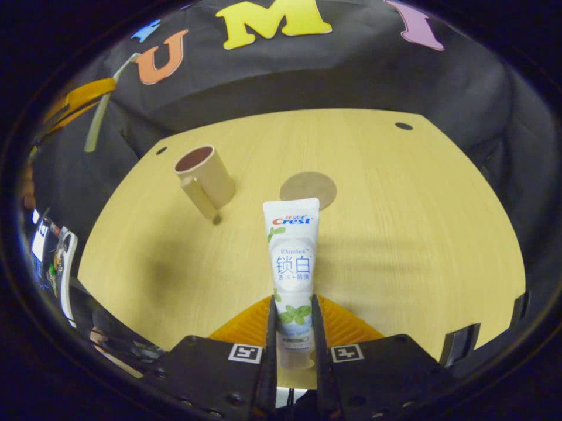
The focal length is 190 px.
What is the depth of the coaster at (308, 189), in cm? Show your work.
True span ≈ 9.5 cm
Edges: (283, 181), (336, 195)
Apparent span = √((336 - 283)² + (195 - 181)²) = 55 px
Depth = focal length × true span / apparent span = 190 × 9.5 / 55 = 32.8 cm
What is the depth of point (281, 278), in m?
0.125
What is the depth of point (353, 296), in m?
0.189
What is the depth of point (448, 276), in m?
0.173
